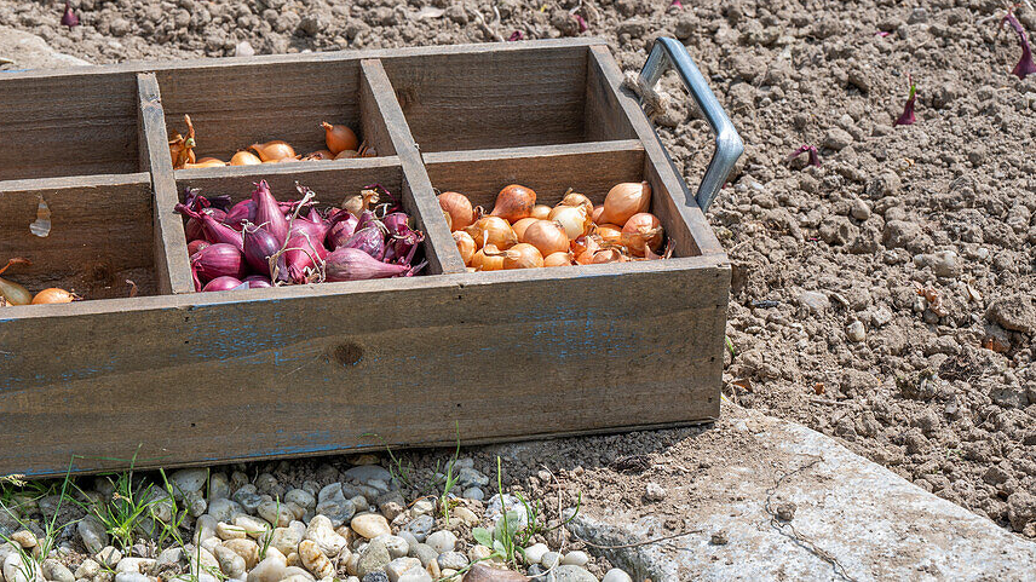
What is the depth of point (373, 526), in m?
2.58
